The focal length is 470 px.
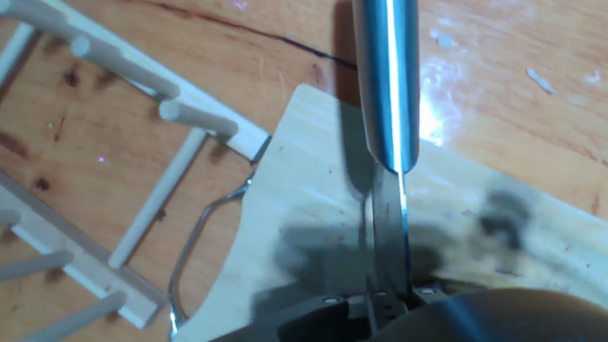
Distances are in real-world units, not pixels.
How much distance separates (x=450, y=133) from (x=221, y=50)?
0.152 m

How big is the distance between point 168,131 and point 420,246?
6.80 inches

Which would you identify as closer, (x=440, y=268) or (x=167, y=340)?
(x=440, y=268)

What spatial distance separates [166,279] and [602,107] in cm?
28.6

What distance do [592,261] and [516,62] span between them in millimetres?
122

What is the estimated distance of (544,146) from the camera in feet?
0.927

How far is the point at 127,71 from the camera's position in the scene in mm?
224

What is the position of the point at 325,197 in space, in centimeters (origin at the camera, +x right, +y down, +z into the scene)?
(1.3, 1.6, 27.7)

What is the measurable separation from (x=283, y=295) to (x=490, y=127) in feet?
0.522

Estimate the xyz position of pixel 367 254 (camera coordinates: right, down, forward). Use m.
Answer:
(0.037, 0.048, 0.274)

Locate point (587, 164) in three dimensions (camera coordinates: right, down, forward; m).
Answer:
(0.167, -0.004, 0.280)

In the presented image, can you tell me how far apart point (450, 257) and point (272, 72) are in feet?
0.510

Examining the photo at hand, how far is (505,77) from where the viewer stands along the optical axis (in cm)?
28.6

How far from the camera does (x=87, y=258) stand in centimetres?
29.2

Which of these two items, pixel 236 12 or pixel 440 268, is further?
pixel 236 12

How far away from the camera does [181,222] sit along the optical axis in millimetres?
305

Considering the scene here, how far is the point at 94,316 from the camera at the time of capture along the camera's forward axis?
0.823ft

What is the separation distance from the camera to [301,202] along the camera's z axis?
278 millimetres

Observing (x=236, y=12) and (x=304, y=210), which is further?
(x=236, y=12)

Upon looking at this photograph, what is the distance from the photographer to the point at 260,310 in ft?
0.920

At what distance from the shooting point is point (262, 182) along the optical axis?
28.1 centimetres
